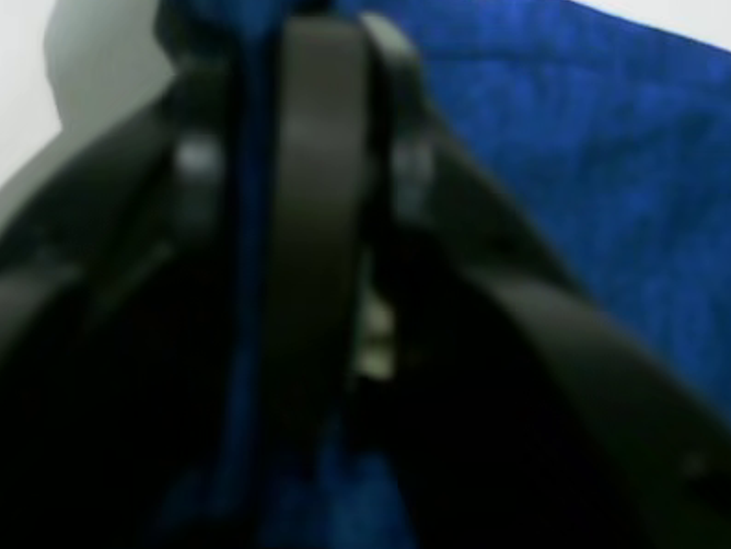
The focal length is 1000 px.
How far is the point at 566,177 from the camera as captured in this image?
0.142m

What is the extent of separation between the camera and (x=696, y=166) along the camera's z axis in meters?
0.150

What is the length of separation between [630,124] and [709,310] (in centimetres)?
2.9

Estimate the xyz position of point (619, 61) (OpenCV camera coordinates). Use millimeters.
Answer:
(37, -31, 146)

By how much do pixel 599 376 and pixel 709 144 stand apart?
0.089 metres

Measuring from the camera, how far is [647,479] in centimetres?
6.7

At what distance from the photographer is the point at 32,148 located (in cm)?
11.6

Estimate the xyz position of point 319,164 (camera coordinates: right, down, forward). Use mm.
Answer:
(-5, -11, 96)

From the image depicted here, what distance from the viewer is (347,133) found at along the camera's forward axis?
0.319ft

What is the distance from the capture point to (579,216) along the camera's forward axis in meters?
0.142

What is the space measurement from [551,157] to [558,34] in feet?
0.058

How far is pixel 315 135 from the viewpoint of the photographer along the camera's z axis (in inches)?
3.80

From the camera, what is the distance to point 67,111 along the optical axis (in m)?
0.119

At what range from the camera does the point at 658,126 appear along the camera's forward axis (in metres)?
0.149

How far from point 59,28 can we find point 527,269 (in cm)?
6.9

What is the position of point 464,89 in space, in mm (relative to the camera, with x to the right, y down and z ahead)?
(14, -26, 138)
